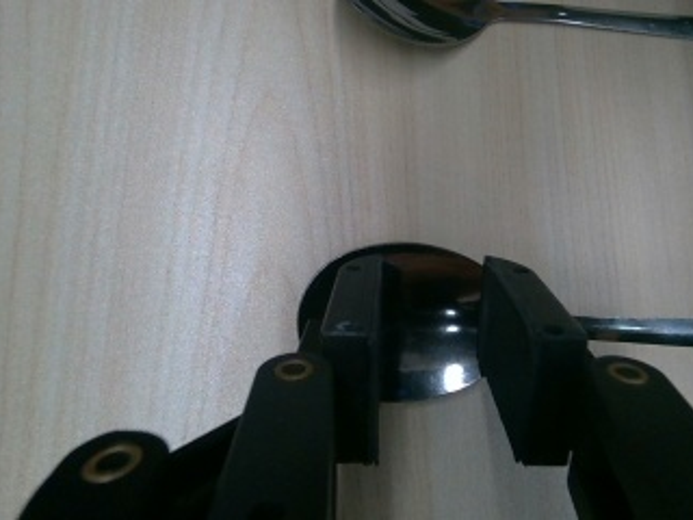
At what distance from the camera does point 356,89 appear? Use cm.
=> 12.4cm
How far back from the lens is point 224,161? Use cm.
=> 12.0cm
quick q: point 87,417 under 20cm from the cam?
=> yes
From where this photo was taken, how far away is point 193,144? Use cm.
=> 12.0cm
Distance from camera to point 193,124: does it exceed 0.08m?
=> yes
